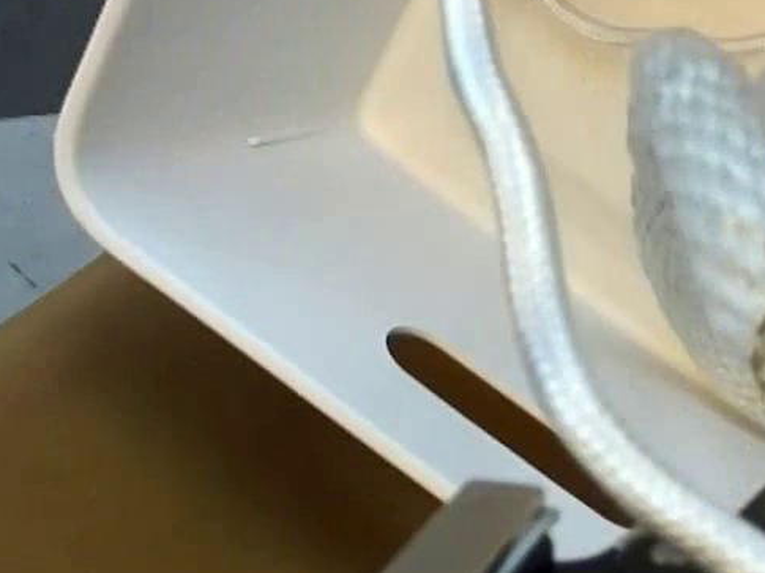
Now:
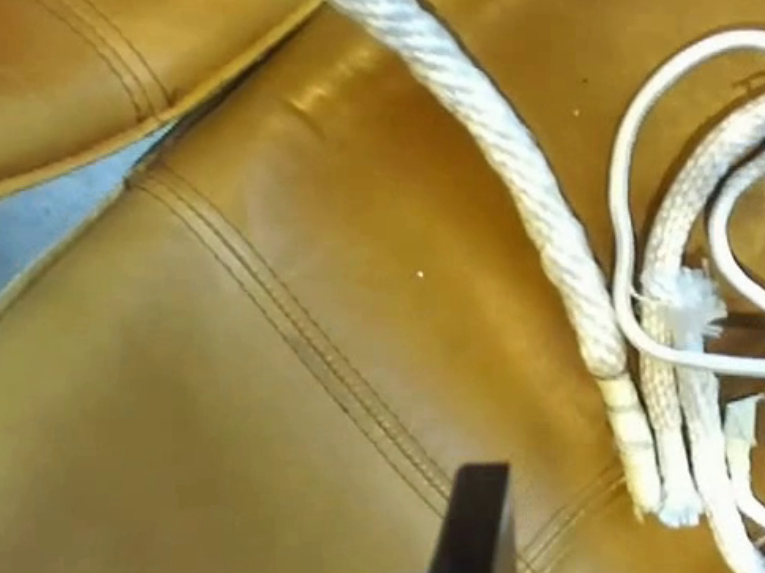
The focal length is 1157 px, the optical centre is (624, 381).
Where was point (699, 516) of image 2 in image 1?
out of view
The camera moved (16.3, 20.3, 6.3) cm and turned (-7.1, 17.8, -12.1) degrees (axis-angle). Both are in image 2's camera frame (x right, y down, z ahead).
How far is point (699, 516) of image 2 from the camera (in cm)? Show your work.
In image 1: out of view, so can't triangulate
Estimated depth ≈ 47.5 cm
